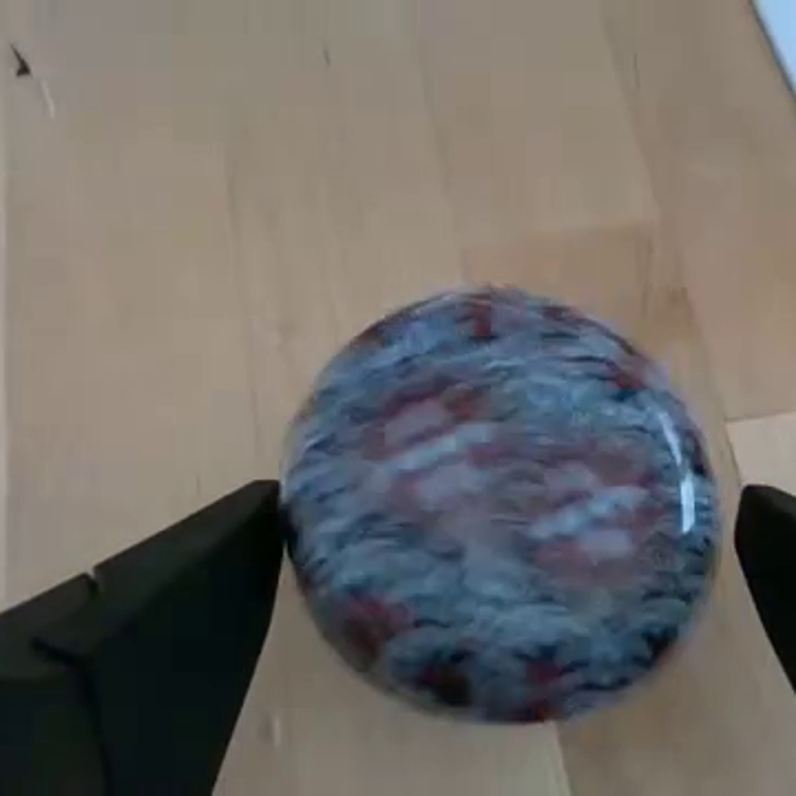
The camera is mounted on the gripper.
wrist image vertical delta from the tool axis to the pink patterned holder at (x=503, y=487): 1.1 cm up
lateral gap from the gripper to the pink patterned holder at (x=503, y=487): 0.4 cm left
